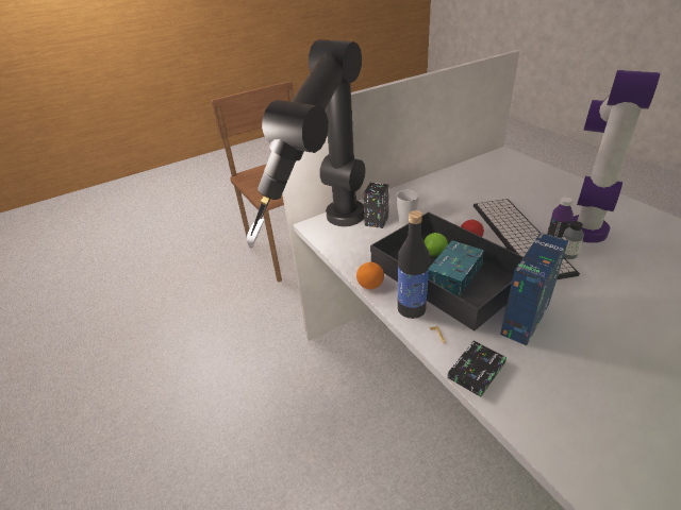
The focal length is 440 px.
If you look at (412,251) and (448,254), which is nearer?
(412,251)

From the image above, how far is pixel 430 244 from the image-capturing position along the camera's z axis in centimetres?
131.1

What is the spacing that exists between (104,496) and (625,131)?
6.422ft

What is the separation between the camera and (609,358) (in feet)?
3.32

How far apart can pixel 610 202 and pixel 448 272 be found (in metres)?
0.53

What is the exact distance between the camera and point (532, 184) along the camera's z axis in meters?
1.67

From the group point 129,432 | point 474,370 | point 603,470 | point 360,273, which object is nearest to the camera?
point 603,470

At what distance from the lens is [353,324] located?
2.00 meters

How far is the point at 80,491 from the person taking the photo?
1475 millimetres

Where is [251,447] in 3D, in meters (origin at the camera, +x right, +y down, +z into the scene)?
(-0.317, 0.689, 1.558)

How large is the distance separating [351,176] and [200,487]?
114.7 centimetres

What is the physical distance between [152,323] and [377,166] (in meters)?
1.31

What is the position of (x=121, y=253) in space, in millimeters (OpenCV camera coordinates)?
(-1294, -9, 2584)

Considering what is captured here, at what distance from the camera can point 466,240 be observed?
4.411 ft

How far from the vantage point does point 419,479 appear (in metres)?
1.43

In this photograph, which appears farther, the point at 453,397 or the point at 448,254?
the point at 453,397

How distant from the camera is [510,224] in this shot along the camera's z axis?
143.7cm

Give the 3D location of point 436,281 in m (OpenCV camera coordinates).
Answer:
(0.269, 0.073, 1.221)

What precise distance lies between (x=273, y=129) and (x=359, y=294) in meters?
0.52

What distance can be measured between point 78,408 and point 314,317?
1.00m

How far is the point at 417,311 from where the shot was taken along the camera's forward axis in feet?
3.75

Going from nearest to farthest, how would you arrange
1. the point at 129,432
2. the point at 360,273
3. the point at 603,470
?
the point at 603,470, the point at 360,273, the point at 129,432
